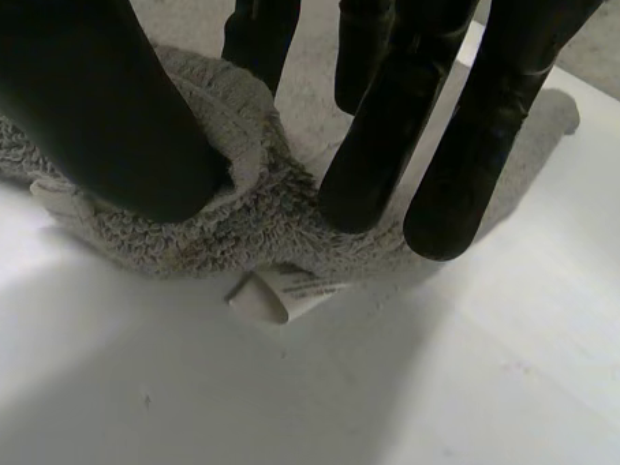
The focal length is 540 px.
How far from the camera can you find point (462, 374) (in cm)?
15.4

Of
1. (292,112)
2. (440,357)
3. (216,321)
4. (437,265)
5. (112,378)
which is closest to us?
(112,378)

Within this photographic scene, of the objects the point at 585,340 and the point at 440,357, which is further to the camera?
the point at 585,340

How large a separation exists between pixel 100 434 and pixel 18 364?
0.074 ft

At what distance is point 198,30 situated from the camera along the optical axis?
0.279 m

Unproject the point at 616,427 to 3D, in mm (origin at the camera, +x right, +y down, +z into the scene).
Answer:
(91, 58, 164)

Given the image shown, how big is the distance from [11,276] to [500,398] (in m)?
0.132

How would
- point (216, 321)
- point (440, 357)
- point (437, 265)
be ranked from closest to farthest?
point (216, 321), point (440, 357), point (437, 265)

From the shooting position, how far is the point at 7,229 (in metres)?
0.129

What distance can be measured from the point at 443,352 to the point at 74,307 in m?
0.101

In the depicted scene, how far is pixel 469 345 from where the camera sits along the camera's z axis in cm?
16.5

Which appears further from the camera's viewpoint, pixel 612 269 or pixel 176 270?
pixel 612 269

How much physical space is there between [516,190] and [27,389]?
0.767 feet

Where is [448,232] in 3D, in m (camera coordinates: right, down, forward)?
(0.029, 0.000, 0.114)

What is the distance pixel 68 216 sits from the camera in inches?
5.04

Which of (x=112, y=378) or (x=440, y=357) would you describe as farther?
(x=440, y=357)

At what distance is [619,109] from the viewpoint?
56.1 centimetres

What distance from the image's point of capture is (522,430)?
0.482 feet

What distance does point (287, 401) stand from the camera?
0.123 meters

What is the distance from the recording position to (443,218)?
114mm

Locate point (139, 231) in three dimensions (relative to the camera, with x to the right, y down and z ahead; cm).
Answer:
(-4.0, 0.0, 12.6)

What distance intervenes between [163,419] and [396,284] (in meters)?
0.090

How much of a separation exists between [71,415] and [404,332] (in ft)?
0.306
